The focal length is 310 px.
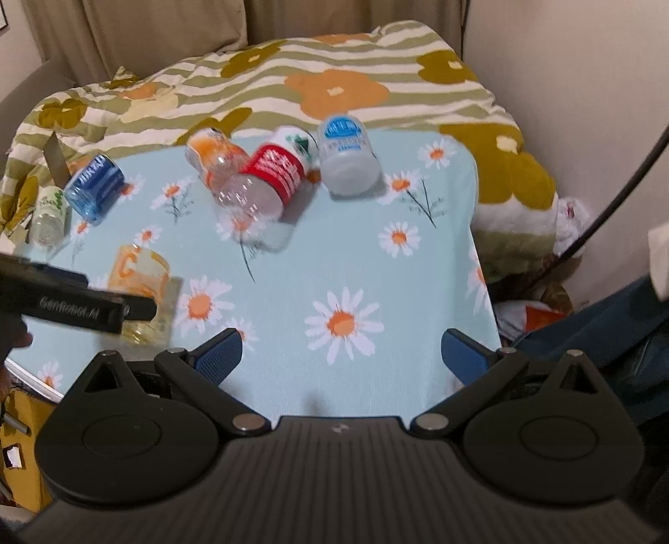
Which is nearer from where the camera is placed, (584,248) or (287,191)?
(287,191)

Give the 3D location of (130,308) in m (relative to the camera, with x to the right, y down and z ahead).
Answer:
(-0.133, 0.031, 0.165)

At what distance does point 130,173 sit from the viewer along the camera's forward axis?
396 mm

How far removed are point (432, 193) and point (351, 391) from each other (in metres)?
0.218

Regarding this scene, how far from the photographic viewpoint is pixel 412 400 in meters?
0.213

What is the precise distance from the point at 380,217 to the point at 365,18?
1.346 metres

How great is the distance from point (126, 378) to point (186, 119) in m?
0.980

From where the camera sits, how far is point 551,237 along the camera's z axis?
1.459ft

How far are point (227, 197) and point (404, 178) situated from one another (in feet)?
0.625

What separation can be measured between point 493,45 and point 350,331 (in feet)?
3.752

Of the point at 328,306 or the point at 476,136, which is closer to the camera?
the point at 328,306

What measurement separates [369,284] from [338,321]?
42mm

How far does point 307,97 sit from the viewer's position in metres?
0.754

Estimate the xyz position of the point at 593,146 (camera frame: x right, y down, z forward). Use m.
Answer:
(0.582, -0.258, 0.501)

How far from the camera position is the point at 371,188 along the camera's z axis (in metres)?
0.331

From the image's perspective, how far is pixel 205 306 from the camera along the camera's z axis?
26.8cm

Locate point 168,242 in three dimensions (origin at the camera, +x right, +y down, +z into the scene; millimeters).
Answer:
(-191, -18, 312)

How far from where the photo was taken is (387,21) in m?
1.134

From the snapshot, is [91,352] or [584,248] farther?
[584,248]

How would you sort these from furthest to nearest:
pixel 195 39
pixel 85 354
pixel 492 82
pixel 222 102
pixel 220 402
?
pixel 195 39 → pixel 492 82 → pixel 222 102 → pixel 85 354 → pixel 220 402

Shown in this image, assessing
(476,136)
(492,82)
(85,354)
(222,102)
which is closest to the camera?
(85,354)

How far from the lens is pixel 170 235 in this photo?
317 millimetres

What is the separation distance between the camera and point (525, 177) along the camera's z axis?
16.77 inches
